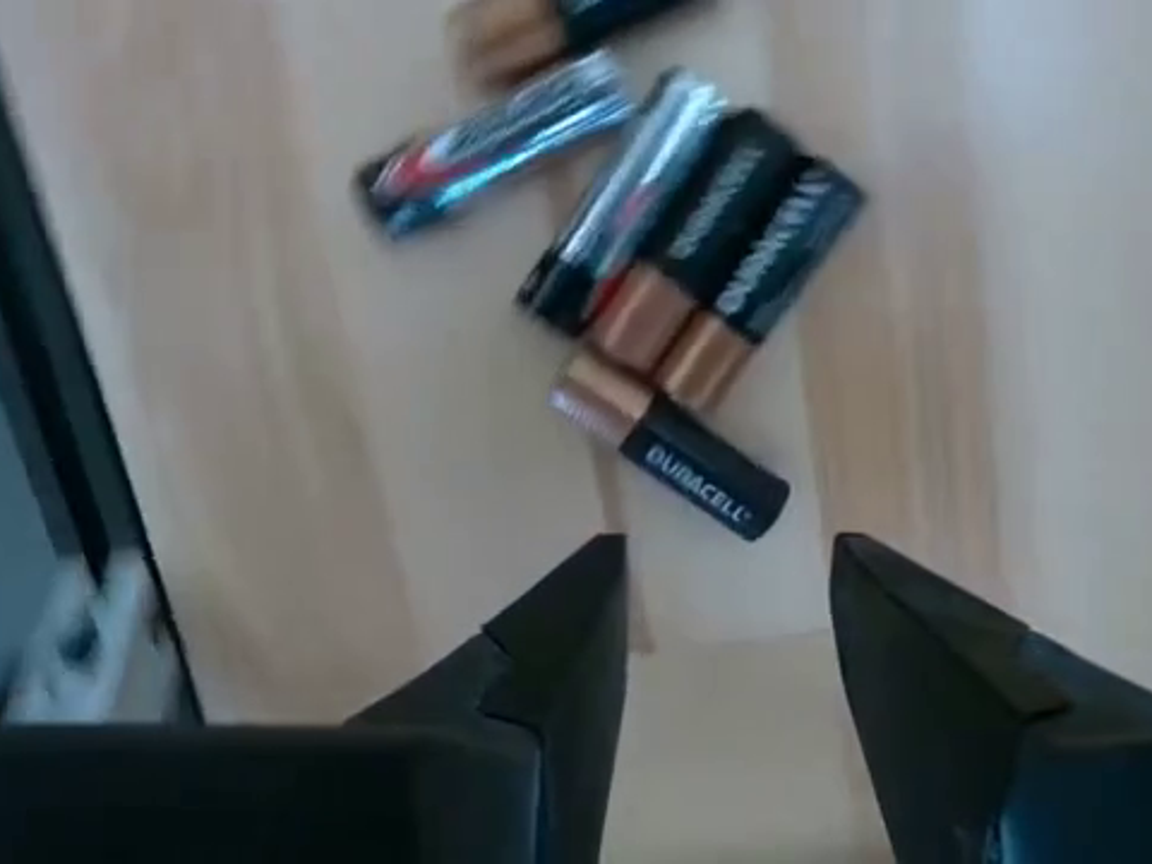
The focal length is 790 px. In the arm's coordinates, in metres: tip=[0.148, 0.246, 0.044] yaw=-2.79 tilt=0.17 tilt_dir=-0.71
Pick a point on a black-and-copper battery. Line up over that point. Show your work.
Black-and-copper battery: pixel (699, 483)
Spot straight below the gripper: (723, 496)
Error right in the image ≈ -0.004 m
Error up in the image ≈ 0.003 m
Image right, in the arm's axes = (cos(yaw), sin(yaw)) = (cos(-2.79), sin(-2.79)) = (-0.939, -0.344)
Image up, in the arm's axes = (-sin(yaw), cos(yaw)) = (0.344, -0.939)
Move = error right × image right + error up × image up = -0.004 × (-0.939, -0.344) + 0.003 × (0.344, -0.939) = (0.005, -0.001) m
Target = tip + move = (0.148, 0.246) + (0.005, -0.001) = (0.153, 0.245) m
Distance to move = √(0.005² + (-0.001)²) = 0.005 m
Lined up before the move (within 0.02 m)? 0.005 < 0.02, so yes
